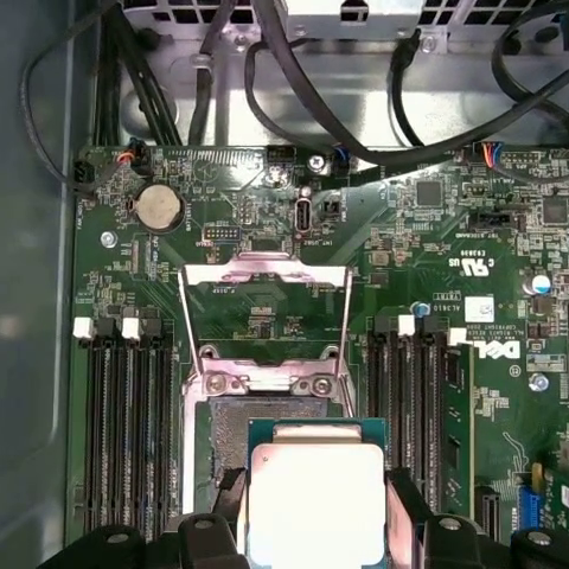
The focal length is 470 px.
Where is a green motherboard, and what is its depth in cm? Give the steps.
Location: (448, 245)
Opposite edges: (73, 343), (568, 344)
Size in the image = √((568 - 73)² + (344 - 343)²) = 495 px
Actual size ≈ 22.3 cm
Distance from the camera = focal length × actual size / size in the image = 470 × 22.3 / 495 = 21.2 cm
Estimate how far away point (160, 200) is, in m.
0.210
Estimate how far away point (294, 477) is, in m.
0.148
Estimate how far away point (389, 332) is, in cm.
20.1
